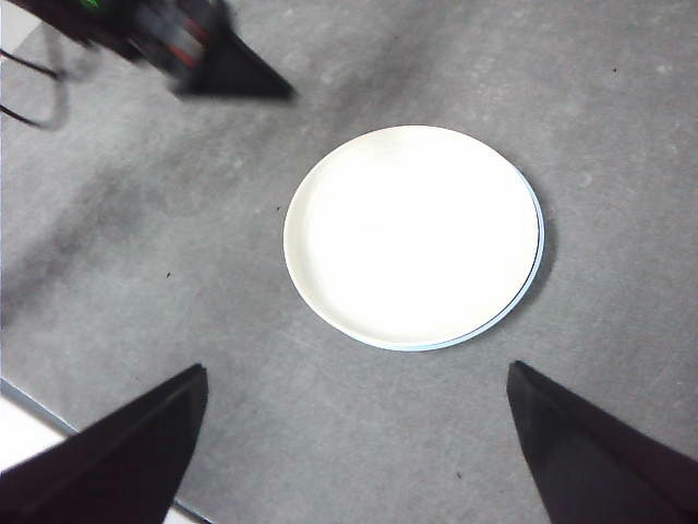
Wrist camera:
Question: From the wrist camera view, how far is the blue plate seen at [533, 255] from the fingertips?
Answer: 283 millimeters

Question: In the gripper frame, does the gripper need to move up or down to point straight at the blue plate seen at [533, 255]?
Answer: down

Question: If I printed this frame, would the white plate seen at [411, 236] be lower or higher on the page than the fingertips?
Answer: higher

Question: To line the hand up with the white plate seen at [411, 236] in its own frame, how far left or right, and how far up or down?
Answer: 46 millimeters to the right and 61 millimeters down

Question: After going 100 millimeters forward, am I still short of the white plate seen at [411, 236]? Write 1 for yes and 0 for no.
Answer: 1

